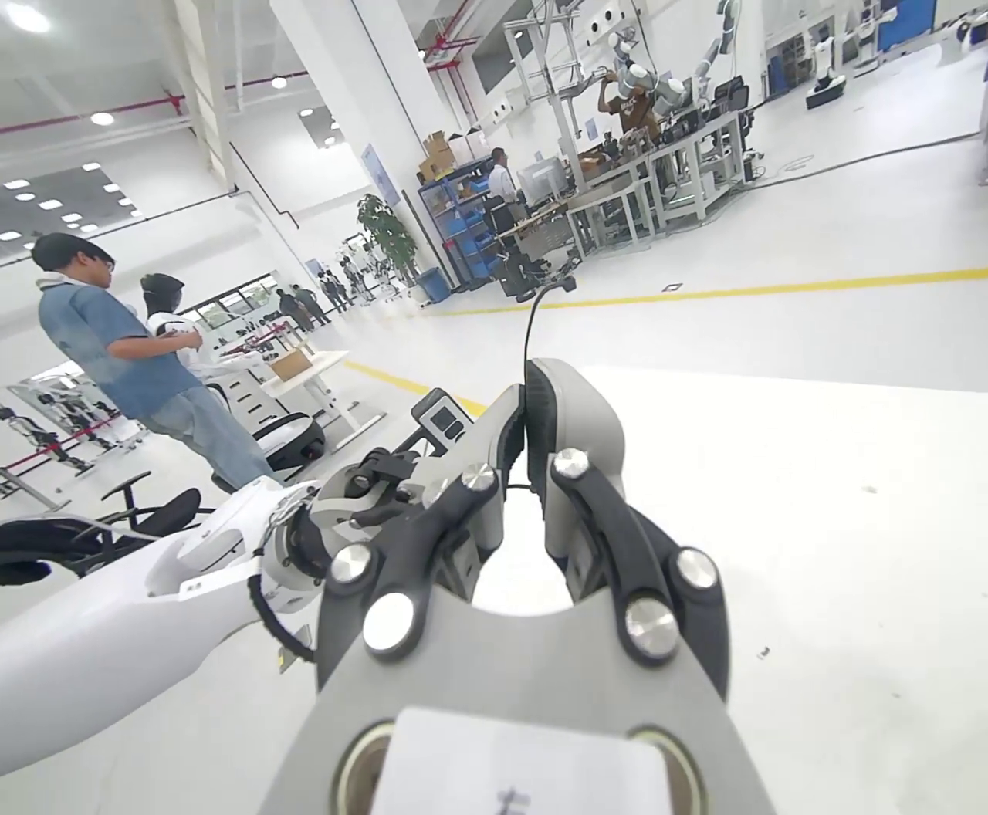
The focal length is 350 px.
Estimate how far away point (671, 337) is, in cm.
207.7
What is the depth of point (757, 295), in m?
2.069
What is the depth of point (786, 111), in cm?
504.2
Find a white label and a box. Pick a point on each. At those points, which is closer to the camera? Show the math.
White label: at (448, 762), depth ≈ 4.3 cm
Box: at (293, 363), depth ≈ 265.1 cm
Compare the depths: 4.3 < 265.1
Closer: white label
